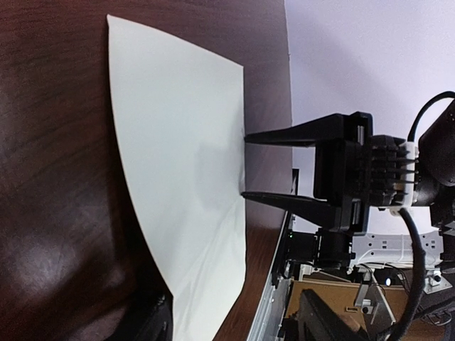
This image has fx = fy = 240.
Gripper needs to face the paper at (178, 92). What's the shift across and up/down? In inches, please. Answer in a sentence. Depth aside, aligning with the paper needs a move of 1.1 inches left and 3.1 inches up.
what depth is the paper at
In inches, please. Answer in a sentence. The paper lies at roughly 4.1 inches from the camera.
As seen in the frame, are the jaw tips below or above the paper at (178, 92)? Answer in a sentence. In the frame, the jaw tips are below the paper at (178, 92).
